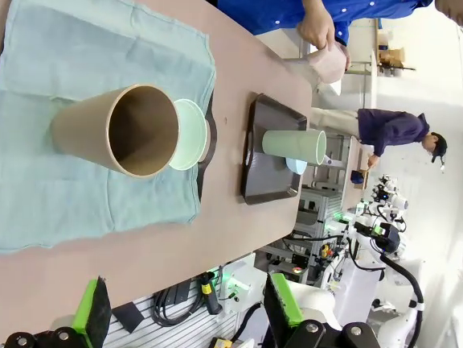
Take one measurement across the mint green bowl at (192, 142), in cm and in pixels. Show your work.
Real size ≈ 11.1 cm
Opposite edges: (187, 168), (191, 100)
Size in pixels = √((191 − 187)² + (168 − 100)²) = 68 px
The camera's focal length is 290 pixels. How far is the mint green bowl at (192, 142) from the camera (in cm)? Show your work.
Distance = focal length × real size ÷ size in pixels = 290 × 11.1 ÷ 68 = 47.3 cm
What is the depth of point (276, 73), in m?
0.79
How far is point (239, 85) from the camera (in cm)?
65.0
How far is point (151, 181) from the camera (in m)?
0.49
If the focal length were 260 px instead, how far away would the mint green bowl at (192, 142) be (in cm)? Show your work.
Distance = focal length × real size ÷ size in pixels = 260 × 11.1 ÷ 68 = 42.4 cm
